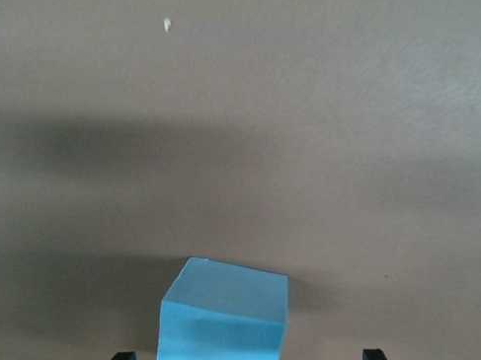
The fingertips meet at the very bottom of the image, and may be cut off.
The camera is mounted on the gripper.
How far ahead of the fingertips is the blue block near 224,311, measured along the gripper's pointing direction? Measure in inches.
about 0.7 inches
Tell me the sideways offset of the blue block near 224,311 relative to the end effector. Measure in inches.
left: 0.5 inches
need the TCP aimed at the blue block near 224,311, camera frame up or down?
up
